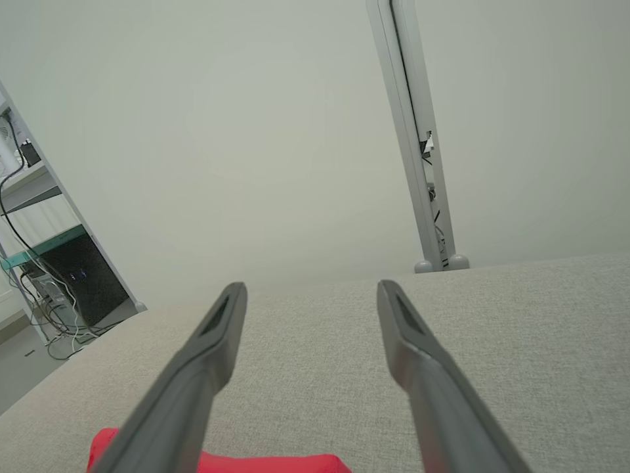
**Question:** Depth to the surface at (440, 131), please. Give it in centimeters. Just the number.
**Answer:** 60.7

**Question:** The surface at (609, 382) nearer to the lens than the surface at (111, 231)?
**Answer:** Yep.

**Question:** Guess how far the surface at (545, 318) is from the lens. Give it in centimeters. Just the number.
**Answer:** 27.5

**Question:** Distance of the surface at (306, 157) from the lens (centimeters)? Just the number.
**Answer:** 69.9

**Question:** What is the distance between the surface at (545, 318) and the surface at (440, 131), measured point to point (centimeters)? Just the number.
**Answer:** 42.3

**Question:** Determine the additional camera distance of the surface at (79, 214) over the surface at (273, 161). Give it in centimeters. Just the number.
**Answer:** 26.8

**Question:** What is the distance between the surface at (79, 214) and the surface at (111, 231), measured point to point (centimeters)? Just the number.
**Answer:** 12.1

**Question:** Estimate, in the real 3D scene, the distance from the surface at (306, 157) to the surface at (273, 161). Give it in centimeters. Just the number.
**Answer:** 7.6

